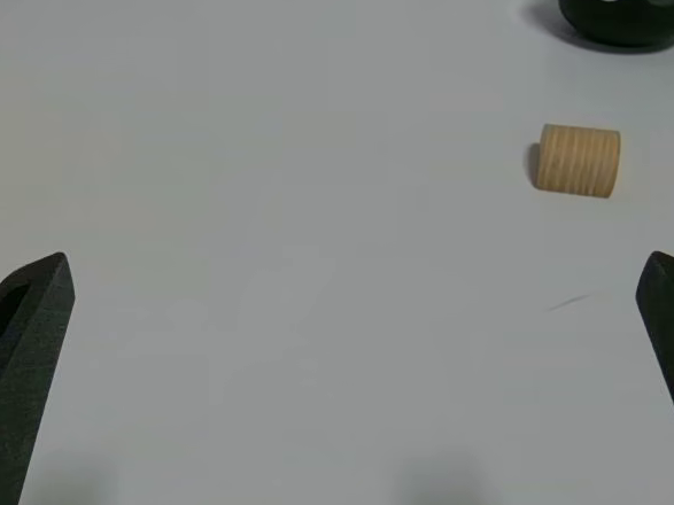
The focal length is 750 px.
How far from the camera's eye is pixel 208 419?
0.737 feet

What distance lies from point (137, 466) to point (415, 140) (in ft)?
0.666

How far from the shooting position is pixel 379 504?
20.3cm

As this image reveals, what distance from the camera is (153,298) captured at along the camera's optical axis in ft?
0.873

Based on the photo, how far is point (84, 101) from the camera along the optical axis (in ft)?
1.245

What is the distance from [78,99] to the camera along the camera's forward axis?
1.252ft

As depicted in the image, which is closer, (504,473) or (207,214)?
(504,473)

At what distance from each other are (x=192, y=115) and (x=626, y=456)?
25.1cm

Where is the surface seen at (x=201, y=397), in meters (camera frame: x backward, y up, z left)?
(-0.231, -0.046, 0.043)

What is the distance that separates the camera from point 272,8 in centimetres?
46.8

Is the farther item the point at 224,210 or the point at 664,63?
the point at 664,63

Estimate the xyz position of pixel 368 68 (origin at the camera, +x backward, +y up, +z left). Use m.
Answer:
(-0.406, 0.097, -0.016)

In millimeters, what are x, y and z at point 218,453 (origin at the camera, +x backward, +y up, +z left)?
(-215, -60, 35)

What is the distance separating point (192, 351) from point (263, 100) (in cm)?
17.3

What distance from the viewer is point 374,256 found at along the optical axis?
0.936ft

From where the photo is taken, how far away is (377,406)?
0.753ft

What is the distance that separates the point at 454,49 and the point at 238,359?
0.250m

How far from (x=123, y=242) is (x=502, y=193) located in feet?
0.513

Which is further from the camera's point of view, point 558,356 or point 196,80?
point 196,80

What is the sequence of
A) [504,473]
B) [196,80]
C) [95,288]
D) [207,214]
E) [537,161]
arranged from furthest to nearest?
[196,80] → [537,161] → [207,214] → [95,288] → [504,473]

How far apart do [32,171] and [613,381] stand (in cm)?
25.5

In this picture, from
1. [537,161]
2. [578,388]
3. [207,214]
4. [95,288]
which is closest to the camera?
[578,388]

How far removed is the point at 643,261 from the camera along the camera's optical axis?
285mm
